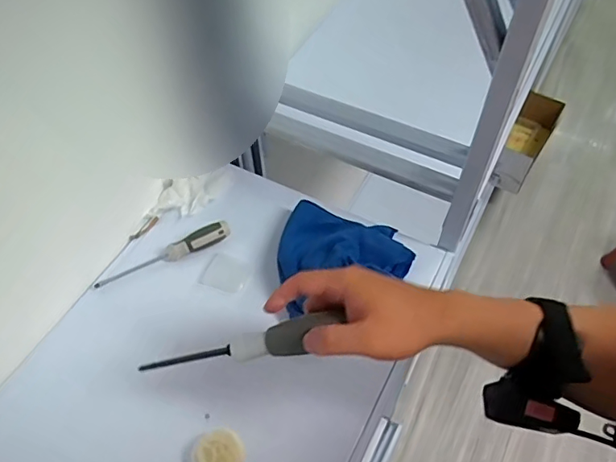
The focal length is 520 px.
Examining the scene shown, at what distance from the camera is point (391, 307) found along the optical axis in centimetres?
40.4

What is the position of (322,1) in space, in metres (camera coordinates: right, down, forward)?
(0.018, -0.285, 0.640)

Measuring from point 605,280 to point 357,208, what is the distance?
149.6 cm

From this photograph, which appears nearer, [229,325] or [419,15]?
[419,15]

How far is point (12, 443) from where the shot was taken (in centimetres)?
57.4

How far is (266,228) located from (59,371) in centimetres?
31.6

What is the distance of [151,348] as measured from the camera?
631 mm

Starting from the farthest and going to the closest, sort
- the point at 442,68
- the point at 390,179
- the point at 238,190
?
the point at 238,190, the point at 390,179, the point at 442,68

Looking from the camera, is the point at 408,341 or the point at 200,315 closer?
the point at 408,341

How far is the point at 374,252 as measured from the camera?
0.663m

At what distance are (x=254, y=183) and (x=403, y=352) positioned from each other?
44.5cm

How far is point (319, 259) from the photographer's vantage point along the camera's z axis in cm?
61.4

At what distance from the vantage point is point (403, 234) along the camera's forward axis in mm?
725

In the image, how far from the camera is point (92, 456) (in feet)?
1.861

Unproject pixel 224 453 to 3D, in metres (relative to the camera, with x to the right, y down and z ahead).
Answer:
(-0.087, 0.231, 0.536)

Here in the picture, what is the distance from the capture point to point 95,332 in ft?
2.102

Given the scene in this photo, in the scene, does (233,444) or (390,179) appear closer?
(233,444)

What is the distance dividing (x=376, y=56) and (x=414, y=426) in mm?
1098

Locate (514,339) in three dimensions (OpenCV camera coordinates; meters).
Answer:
(0.163, 0.086, 0.409)

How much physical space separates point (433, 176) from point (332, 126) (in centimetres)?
15.8

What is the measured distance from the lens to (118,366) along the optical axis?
2.025 ft

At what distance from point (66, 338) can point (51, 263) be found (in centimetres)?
16.8

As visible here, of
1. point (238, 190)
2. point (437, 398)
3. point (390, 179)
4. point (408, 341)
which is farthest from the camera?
point (437, 398)
